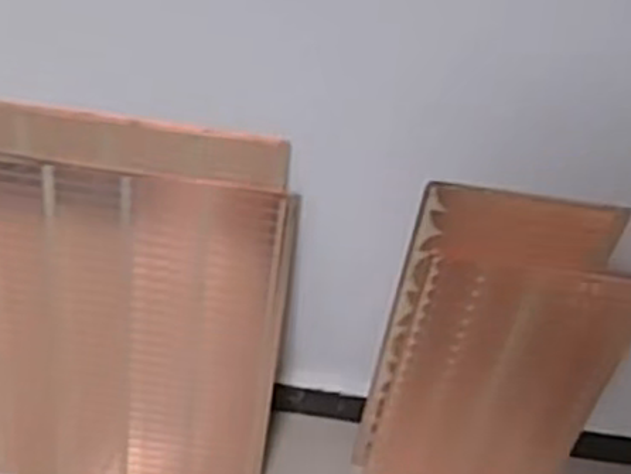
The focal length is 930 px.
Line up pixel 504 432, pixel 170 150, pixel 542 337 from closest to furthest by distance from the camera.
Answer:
pixel 170 150
pixel 542 337
pixel 504 432

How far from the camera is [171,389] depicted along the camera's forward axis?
4.100 feet

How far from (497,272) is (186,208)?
381 mm

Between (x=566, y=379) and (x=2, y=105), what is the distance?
31.09 inches

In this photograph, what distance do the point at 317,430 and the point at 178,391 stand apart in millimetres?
289

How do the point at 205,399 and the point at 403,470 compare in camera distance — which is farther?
the point at 403,470

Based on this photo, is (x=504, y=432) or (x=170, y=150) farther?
(x=504, y=432)

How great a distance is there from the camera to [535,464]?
135.5 centimetres

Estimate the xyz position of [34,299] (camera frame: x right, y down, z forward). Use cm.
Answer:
(-35.9, 7.9, 116.5)

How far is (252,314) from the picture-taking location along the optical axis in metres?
1.18

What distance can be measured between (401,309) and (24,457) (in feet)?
1.98

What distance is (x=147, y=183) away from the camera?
3.545ft

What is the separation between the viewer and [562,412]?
50.71 inches

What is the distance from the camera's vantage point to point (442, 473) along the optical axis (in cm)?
139.4

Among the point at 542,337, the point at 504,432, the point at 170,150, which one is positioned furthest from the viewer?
the point at 504,432

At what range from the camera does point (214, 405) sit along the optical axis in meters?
1.27

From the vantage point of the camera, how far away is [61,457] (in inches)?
52.55

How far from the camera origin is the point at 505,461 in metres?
1.36

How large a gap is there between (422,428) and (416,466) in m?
0.09

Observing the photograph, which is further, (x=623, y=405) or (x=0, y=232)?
(x=623, y=405)

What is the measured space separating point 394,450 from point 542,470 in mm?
214

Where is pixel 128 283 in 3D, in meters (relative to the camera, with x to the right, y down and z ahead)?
(-0.235, 0.058, 1.150)

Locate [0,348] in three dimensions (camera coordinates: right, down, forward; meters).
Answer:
(-0.418, 0.149, 1.208)
